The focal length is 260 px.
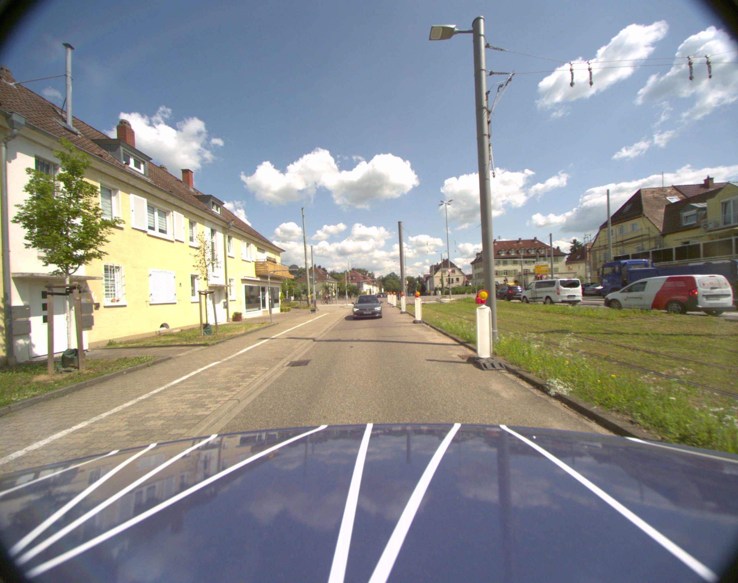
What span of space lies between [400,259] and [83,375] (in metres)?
23.4

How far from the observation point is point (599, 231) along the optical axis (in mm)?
34144

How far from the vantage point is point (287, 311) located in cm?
2583

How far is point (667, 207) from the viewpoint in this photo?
95.8 ft

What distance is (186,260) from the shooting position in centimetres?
1294

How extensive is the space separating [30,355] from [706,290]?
2342cm

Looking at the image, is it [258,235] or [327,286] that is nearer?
[258,235]

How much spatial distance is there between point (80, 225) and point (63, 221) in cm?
38

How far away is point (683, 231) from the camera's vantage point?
83.1 feet

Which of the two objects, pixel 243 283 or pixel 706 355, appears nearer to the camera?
pixel 706 355

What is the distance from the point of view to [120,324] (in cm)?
944

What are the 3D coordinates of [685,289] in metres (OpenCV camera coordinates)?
(13.43, -0.20, 11.03)

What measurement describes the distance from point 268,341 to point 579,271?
3762 inches

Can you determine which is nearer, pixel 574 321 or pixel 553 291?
pixel 574 321

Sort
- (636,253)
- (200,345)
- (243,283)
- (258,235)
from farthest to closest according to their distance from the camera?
1. (636,253)
2. (258,235)
3. (243,283)
4. (200,345)

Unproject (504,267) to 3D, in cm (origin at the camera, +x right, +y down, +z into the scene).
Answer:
(3898, -781, 7562)

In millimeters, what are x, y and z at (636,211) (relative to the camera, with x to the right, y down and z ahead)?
(31320, -9699, 30550)

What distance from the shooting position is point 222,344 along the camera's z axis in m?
9.06

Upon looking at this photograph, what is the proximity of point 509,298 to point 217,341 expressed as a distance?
969 inches

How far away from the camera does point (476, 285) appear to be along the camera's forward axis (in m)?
73.5

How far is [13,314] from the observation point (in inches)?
257

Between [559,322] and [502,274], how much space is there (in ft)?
231

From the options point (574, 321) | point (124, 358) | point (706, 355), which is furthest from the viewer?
point (574, 321)
